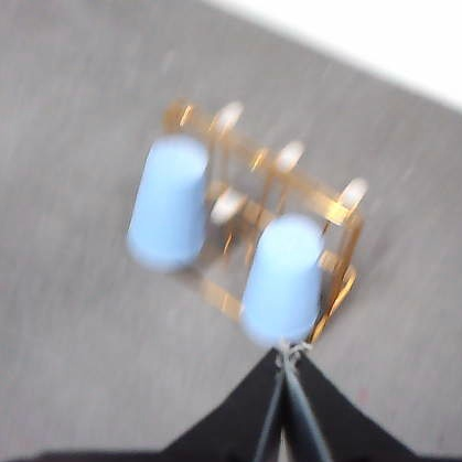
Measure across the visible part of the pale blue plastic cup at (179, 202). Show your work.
Physical span ≈ 6.5 cm
Endpoints: (135, 200), (204, 204)
Span in pixels = √((204 − 135)² + (204 − 200)²) = 69 px
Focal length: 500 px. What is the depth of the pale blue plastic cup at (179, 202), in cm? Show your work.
Depth = focal length × physical span / span in pixels = 500 × 6.5 / 69 = 47.1 cm
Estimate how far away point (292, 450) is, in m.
0.107
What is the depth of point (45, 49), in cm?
77.0
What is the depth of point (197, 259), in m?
0.595
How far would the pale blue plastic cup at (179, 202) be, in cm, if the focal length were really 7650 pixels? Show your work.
Depth = focal length × physical span / span in pixels = 7650 × 6.5 / 69 = 720.7 cm
